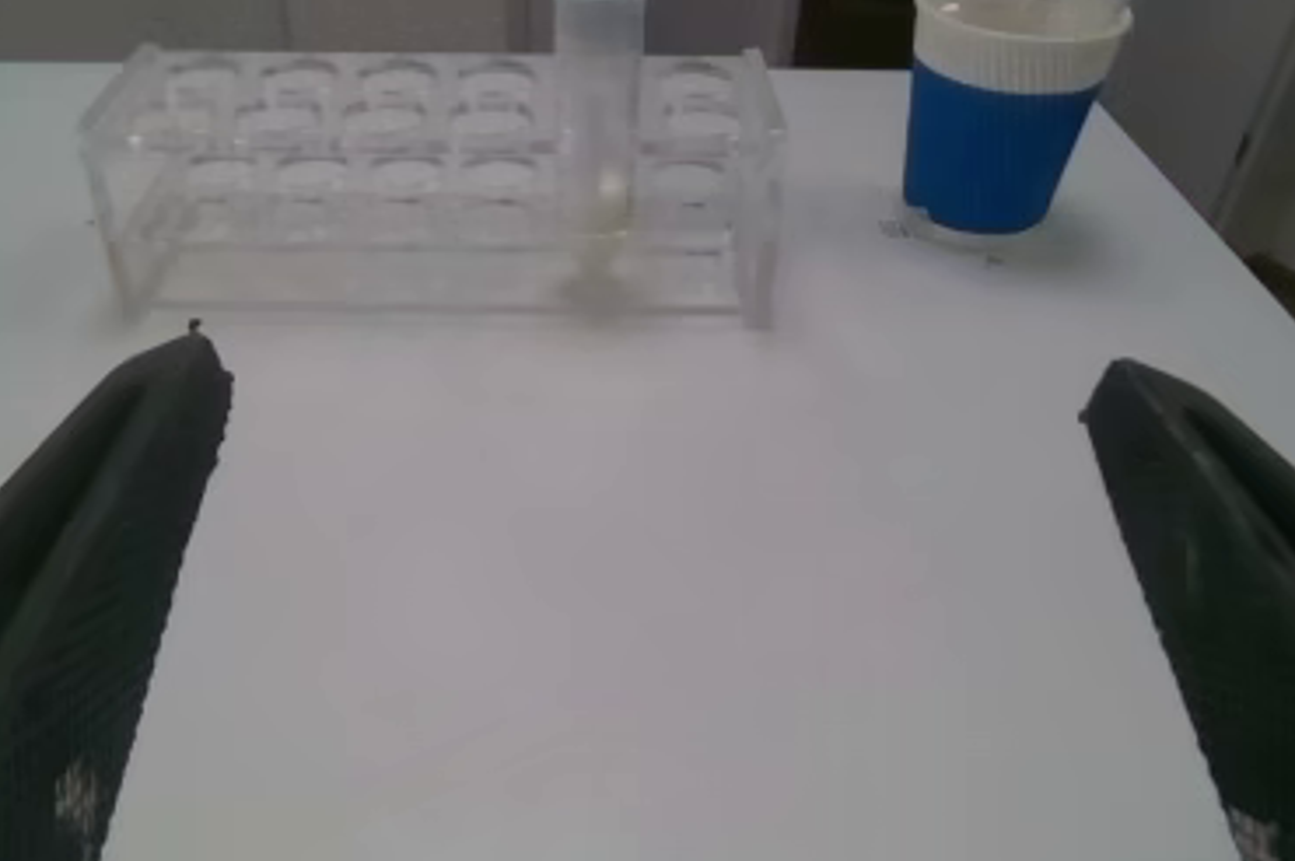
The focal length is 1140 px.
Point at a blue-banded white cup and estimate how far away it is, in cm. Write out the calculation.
Pixel: (1009, 71)
Edges: (910, 96), (1085, 110)
Span in pixels = sqrt((1085 - 910)^2 + (110 - 96)^2) = 176 px
True span: about 6.3 cm
Depth = focal length * true span / span in pixels = 1140 * 6.3 / 176 = 40.8 cm
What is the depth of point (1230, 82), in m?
1.476
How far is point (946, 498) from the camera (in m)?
0.341
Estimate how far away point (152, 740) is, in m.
0.275
